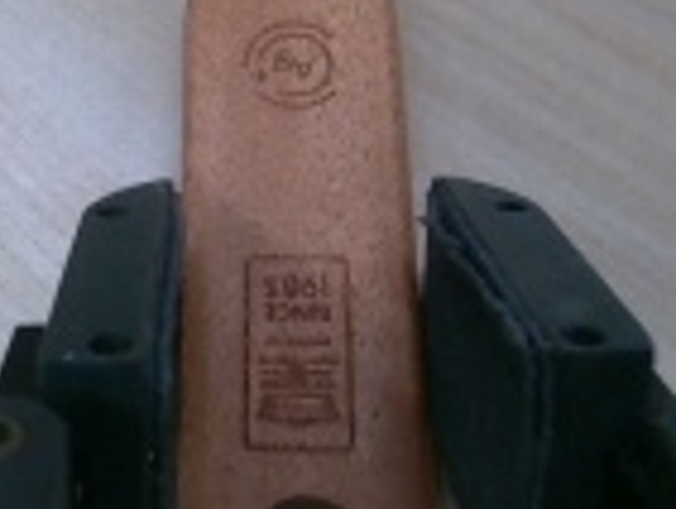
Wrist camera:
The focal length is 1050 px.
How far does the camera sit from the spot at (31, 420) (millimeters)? Roughly 68 mm
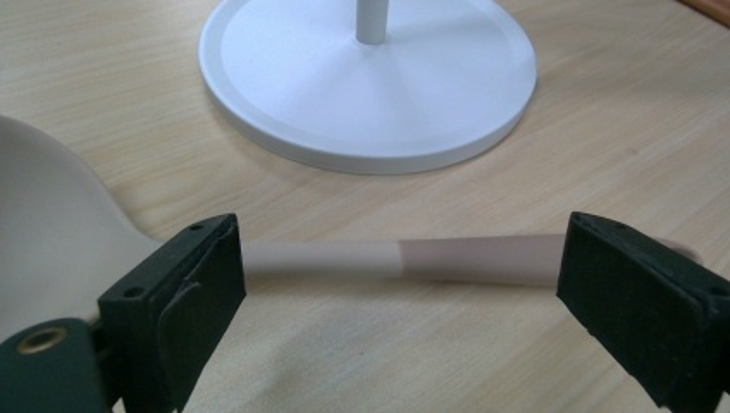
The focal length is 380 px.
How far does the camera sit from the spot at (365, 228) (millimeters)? Roughly 171 mm
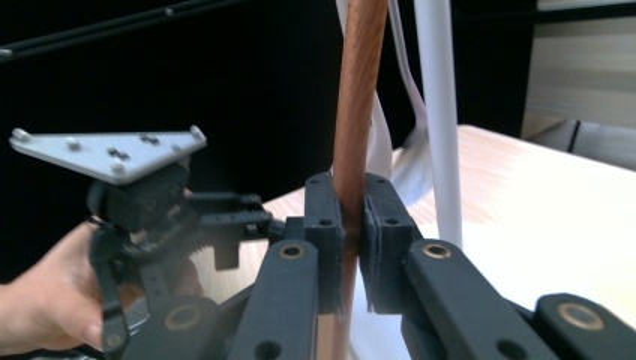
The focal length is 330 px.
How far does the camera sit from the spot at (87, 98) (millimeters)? Roughly 975 mm
